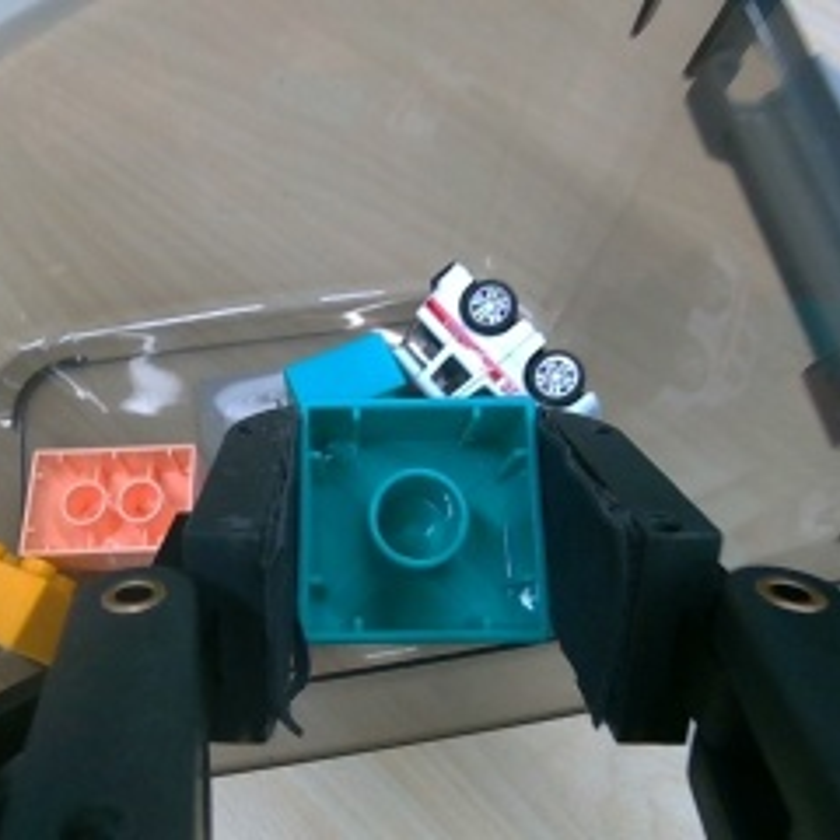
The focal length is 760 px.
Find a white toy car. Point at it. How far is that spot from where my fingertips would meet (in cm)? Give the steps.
Where the fingertips would meet: at (412, 464), depth: about 11.2 cm
White toy car: at (470, 351), depth: about 22.0 cm
Ahead = object depth - fingertip depth = 22.0 - 11.2 = 10.8 cm
Right of the fingertips: about 2.5 cm
Down from the fingertips: about -2.6 cm
Straight-line distance = sqrt(ahead^2 + right^2 + down^2) = sqrt(10.8^2 + 2.5^2 + (-2.6)^2) = 11.4 cm
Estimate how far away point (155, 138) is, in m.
0.304
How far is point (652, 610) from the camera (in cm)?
7.1
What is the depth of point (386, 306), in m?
0.275
